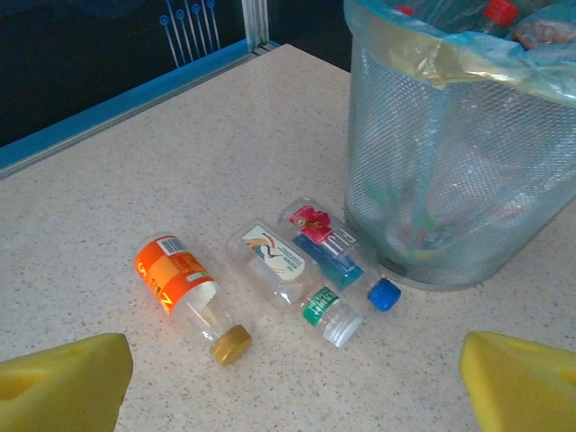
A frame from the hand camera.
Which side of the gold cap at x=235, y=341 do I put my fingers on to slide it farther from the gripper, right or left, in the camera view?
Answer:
Right.
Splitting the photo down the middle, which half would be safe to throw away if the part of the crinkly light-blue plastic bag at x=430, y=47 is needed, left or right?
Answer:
Left.
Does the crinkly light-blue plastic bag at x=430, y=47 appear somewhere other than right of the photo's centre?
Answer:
No.
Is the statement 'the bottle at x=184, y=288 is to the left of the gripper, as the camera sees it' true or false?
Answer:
True.
